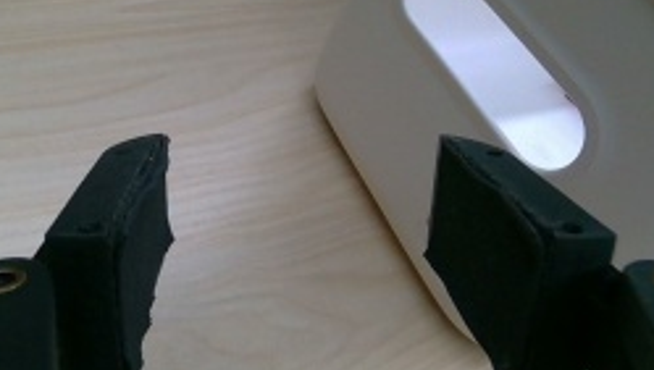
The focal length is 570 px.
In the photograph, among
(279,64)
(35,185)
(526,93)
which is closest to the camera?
(35,185)

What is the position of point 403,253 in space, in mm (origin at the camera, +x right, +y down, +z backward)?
(32, 30, -259)

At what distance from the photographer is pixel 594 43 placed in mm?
154

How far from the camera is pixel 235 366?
0.20 metres

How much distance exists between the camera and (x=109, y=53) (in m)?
0.26

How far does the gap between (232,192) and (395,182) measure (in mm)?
68

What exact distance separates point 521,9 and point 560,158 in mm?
176

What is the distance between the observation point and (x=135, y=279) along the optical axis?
7.9 centimetres

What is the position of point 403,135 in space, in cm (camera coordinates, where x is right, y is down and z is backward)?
(2.9, -2.0, -22.7)

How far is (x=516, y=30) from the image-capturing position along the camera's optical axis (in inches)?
6.77

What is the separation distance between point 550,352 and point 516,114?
270 mm

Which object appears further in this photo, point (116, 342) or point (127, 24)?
point (127, 24)

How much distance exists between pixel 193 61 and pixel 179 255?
0.351 ft

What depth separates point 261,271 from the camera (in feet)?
0.75

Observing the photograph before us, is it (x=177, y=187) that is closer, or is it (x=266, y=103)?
(x=177, y=187)

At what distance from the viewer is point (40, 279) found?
0.07 m

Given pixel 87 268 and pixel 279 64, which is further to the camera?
pixel 279 64

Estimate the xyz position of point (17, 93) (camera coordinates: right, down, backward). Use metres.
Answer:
(-0.135, -0.040, -0.231)

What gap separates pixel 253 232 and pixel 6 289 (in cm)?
17.3

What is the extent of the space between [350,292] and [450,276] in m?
0.14

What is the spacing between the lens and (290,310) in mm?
224

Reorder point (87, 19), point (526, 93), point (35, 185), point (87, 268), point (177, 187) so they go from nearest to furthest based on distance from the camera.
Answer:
point (87, 268)
point (35, 185)
point (177, 187)
point (87, 19)
point (526, 93)

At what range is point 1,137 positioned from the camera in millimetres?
217
